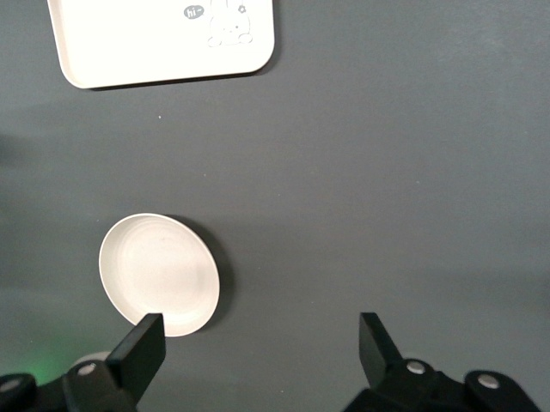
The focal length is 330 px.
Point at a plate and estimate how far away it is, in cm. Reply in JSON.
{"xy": [157, 266], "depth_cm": 51.2}
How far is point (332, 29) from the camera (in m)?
0.388
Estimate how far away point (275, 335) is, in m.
0.503
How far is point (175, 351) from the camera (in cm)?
55.2
